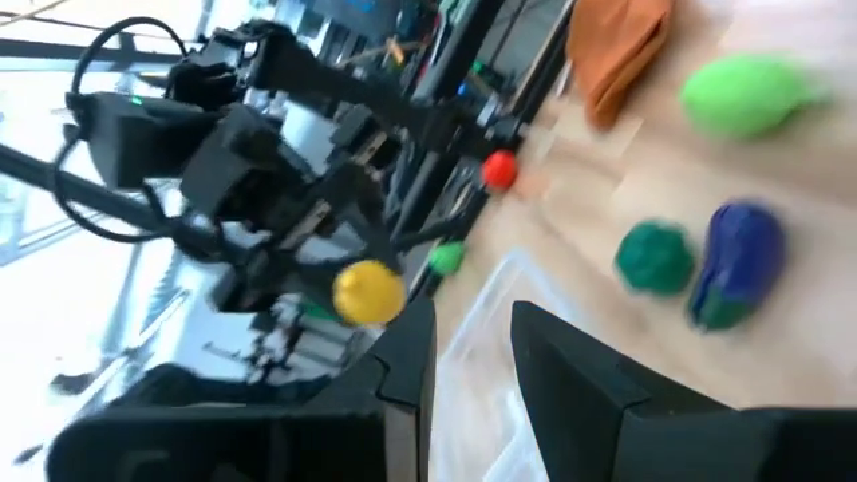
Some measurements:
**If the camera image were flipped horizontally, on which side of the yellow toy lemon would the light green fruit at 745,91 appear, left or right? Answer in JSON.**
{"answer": "left"}

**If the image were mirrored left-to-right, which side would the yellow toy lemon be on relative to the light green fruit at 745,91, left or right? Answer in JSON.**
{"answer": "right"}

